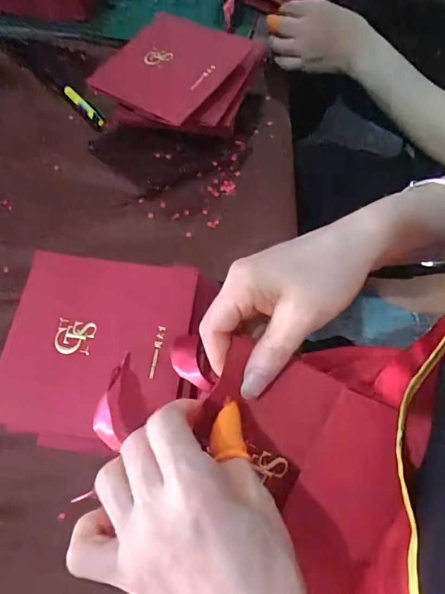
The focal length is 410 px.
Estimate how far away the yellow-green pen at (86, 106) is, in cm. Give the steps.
Edges: (63, 86), (104, 126)
True span across the view ~ 6.9 cm
Apparent span = sqrt((104 - 63)**2 + (126 - 86)**2) = 57 px
Depth = focal length * true span / apparent span = 410 * 6.9 / 57 = 49.6 cm
